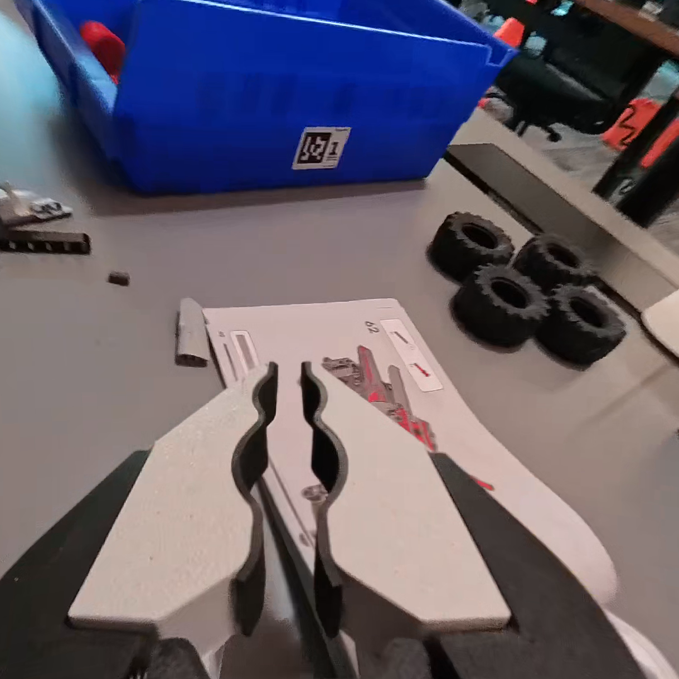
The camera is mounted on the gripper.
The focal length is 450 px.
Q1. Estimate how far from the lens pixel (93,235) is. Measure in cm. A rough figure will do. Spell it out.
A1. twenty-five centimetres

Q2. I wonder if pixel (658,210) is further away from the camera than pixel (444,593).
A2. yes

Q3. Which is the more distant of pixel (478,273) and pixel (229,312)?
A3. pixel (478,273)

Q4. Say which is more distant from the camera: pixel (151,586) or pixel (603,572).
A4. pixel (603,572)

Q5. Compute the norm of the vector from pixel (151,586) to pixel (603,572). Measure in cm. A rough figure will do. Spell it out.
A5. twenty centimetres

